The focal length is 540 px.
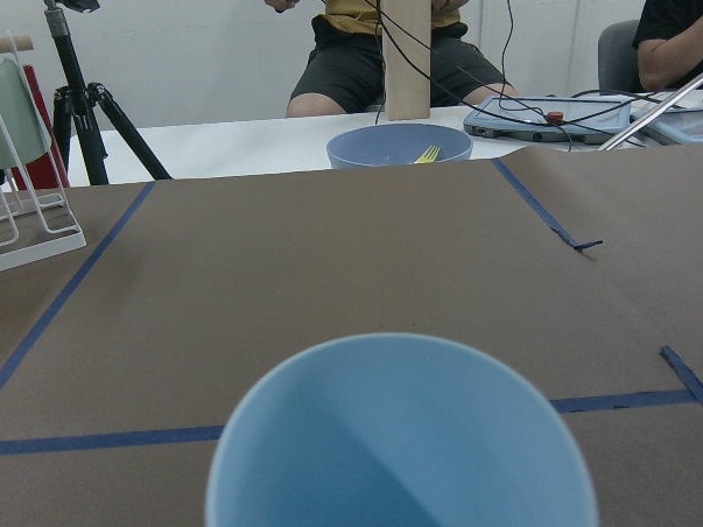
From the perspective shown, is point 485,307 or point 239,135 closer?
point 485,307

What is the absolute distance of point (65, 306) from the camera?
1.324ft

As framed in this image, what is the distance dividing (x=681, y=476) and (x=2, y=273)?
496mm

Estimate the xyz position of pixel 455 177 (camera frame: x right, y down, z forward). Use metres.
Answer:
(0.113, -0.093, 0.590)

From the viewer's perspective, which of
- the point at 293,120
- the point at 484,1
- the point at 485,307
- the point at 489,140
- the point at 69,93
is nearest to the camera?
the point at 485,307

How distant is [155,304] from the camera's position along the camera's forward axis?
397 mm

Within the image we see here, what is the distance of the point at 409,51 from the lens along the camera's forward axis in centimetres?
113.1

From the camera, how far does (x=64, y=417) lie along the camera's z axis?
0.301 meters

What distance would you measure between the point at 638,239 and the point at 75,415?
426 millimetres

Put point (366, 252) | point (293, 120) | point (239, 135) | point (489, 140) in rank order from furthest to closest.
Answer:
point (293, 120), point (239, 135), point (489, 140), point (366, 252)

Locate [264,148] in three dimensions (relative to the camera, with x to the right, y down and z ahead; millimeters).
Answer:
(-171, -225, 1059)

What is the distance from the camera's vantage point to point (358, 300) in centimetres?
38.8

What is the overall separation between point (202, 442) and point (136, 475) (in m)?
0.034

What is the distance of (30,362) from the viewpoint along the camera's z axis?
34.6 cm

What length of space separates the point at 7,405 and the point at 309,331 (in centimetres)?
18.1

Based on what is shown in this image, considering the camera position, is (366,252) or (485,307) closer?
(485,307)

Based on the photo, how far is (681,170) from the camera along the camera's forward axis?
22.47 inches

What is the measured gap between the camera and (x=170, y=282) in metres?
0.425

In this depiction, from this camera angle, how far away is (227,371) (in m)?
0.328

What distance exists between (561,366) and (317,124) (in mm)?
985

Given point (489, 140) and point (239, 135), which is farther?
point (239, 135)

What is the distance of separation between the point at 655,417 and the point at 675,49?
143.8 cm

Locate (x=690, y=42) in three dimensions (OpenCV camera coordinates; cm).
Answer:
(85.5, -55.7, 135.7)
